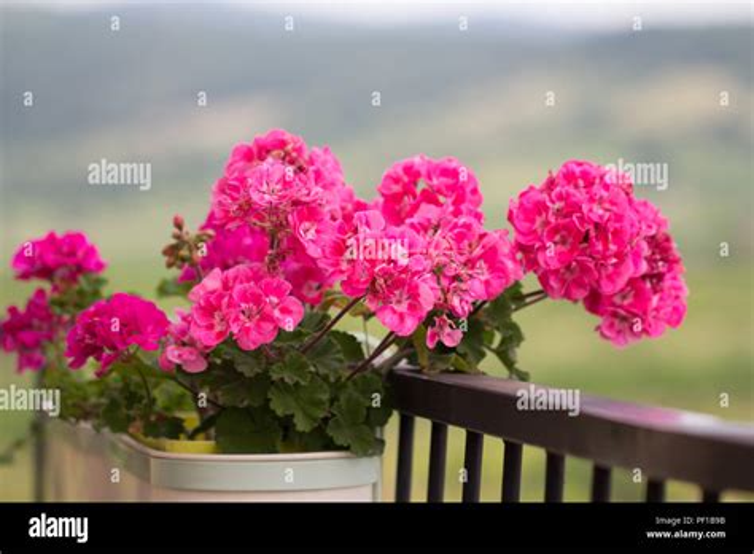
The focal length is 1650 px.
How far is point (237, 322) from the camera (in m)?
1.509
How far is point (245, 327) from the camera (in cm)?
151.0
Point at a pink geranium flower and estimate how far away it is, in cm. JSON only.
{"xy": [602, 250], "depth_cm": 154.2}
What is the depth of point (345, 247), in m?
1.512
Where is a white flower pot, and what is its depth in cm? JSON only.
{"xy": [198, 472], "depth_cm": 155.7}
